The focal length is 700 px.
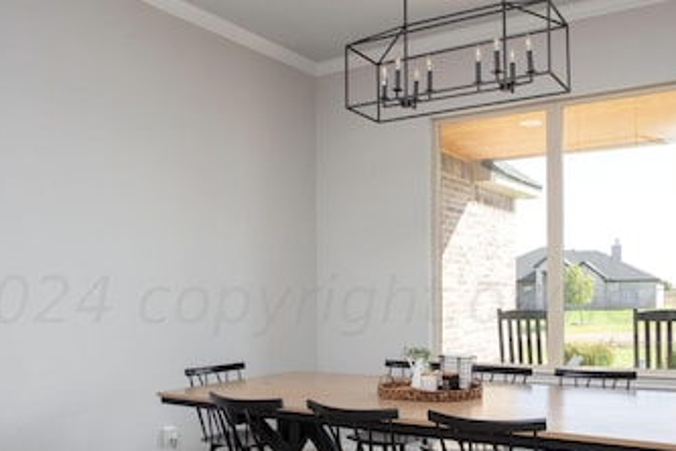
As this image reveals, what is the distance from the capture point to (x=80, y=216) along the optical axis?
4.14 m

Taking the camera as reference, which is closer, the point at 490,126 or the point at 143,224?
the point at 143,224

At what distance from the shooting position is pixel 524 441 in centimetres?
225

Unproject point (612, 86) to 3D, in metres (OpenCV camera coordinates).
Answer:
(1.84, -0.92, 4.61)

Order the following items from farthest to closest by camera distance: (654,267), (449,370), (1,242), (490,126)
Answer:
(490,126), (654,267), (1,242), (449,370)

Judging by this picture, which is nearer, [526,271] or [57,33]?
[57,33]

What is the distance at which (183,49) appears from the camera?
4.90 metres

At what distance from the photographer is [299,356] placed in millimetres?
5606

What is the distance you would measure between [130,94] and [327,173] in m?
1.92

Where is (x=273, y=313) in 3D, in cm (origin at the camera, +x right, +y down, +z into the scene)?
(-49, 69, 540)

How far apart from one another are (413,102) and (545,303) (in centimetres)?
216

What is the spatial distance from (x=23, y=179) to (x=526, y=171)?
3262 millimetres

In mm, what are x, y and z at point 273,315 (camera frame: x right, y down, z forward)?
(-487, 708, 5402)

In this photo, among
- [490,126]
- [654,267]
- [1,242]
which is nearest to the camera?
[1,242]

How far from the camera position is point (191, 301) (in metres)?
4.75

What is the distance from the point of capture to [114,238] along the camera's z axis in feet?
14.1

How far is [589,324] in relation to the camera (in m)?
4.64

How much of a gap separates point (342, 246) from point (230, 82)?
154 centimetres

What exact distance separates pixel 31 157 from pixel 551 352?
3.46 metres

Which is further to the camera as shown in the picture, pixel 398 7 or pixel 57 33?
pixel 398 7

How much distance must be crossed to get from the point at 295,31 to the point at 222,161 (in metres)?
1.13

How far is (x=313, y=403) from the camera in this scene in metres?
2.82

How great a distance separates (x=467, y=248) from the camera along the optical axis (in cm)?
538
